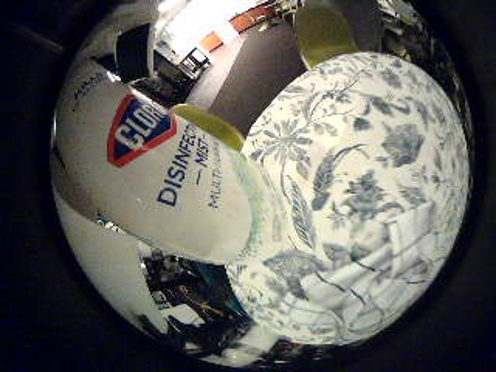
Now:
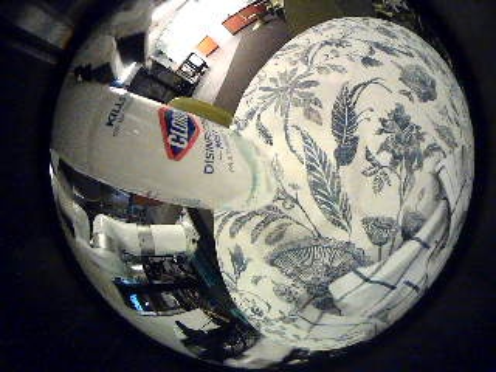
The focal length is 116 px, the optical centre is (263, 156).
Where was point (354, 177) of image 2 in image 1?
[321, 218]
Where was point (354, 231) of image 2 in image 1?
[317, 249]
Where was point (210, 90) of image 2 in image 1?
[209, 89]
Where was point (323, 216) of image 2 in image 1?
[299, 238]
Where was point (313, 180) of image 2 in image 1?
[296, 216]
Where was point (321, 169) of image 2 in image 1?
[301, 210]
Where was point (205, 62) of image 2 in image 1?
[207, 59]
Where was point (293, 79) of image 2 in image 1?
[293, 132]
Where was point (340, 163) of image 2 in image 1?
[313, 208]
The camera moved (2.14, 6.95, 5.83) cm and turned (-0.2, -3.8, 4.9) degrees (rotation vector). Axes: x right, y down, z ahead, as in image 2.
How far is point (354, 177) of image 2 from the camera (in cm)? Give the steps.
Match in image 1: (321, 218)
Lens distortion: too large to triangulate
Depth by eye ≈ 9.6 cm
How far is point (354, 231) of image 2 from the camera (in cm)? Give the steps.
Match in image 1: (317, 249)
Lens distortion: too large to triangulate
Depth by eye ≈ 8.1 cm
